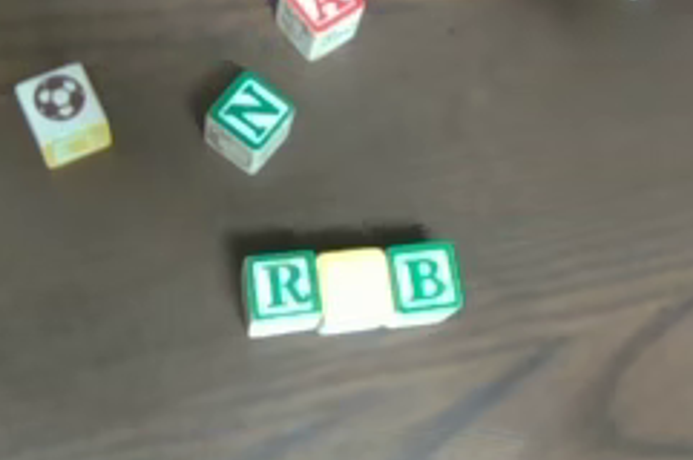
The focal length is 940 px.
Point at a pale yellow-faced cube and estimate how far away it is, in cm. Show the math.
Position in the image: (355, 268)
Edges: (353, 252), (357, 332)
Span in pixels = √((357 − 353)² + (332 − 252)²) = 80 px
Physical span ≈ 3.4 cm
Distance = focal length × physical span / span in pixels = 940 × 3.4 / 80 = 40.0 cm
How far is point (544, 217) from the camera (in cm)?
45.4
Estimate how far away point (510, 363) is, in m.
0.429
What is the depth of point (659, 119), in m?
0.482
